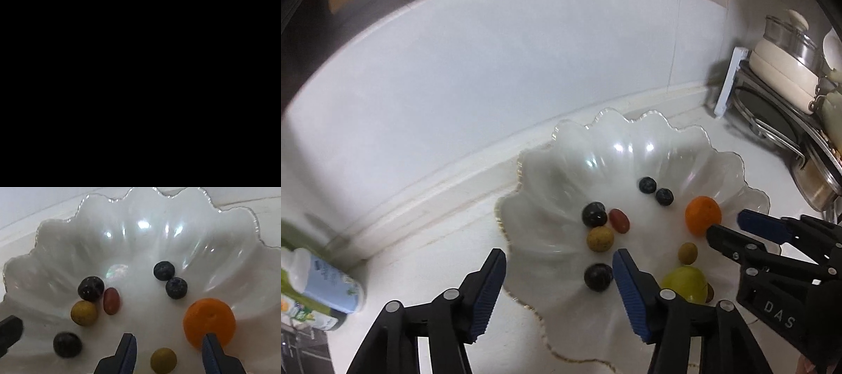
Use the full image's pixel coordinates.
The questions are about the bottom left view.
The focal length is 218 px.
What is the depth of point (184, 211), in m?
0.226
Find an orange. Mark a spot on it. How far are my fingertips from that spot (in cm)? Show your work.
Where the fingertips would meet: at (170, 340), depth ≈ 12.9 cm
Orange: at (209, 322), depth ≈ 16.8 cm
Forward = object depth − fingertip depth = 16.8 − 12.9 = 3.9 cm
Right of the fingertips ≈ 3.1 cm
Down from the fingertips ≈ -0.4 cm
Total distance = √(forward² + right² + down²) = √(3.9² + 3.1² + (-0.4)²) = 5.0 cm
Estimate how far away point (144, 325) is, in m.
0.208
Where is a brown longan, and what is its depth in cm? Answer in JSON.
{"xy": [164, 360], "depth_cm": 17.2}
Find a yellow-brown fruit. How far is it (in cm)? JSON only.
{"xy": [83, 312], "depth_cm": 19.8}
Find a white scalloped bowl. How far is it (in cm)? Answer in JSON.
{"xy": [151, 214], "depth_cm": 23.6}
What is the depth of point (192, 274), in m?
0.229
